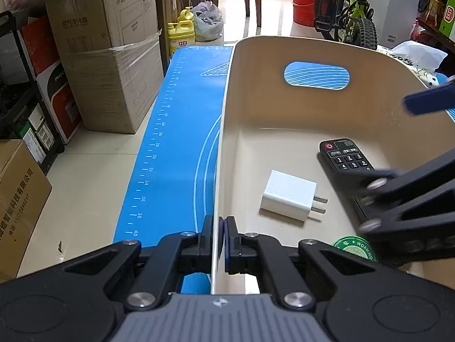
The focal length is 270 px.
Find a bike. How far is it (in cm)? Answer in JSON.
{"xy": [342, 11], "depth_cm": 88.4}
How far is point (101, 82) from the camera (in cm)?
86.3
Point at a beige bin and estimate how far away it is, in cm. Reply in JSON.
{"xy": [275, 124], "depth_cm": 32.9}
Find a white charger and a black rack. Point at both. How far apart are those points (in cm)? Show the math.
White charger: pixel (288, 195), depth ≈ 23.4 cm
Black rack: pixel (3, 124), depth ≈ 64.3 cm
Difference across the image ≈ 78.3 cm
Depth difference = 64.3 − 23.4 = 40.9 cm
Distance = √(difference across the image² + depth difference²) = √(78.3² + 40.9²) = 88.3 cm
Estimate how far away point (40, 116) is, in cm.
81.5
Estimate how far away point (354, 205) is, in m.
0.233
